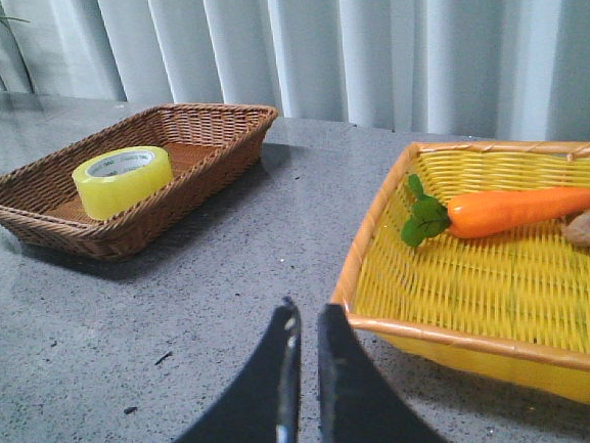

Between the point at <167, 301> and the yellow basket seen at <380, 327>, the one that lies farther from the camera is the point at <167, 301>.
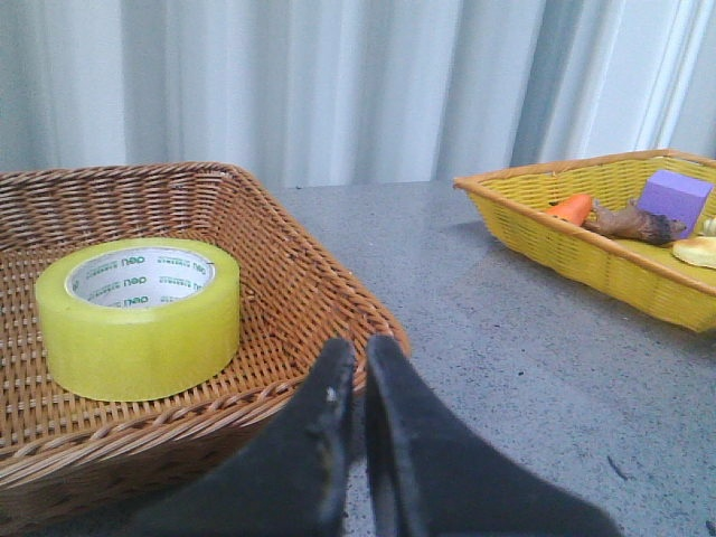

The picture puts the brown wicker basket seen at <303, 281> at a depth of 365 mm.
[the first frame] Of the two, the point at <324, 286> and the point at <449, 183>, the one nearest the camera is the point at <324, 286>.
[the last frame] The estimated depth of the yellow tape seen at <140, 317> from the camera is 288 mm.
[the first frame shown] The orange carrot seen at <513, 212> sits 441 mm from the camera.
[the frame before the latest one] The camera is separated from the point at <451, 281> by 417 mm.
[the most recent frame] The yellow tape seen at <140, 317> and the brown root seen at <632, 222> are 524 mm apart.
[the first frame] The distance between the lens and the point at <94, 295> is 484 mm.
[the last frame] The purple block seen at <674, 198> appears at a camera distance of 621 mm.
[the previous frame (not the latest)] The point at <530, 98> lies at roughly 655 mm from the camera.
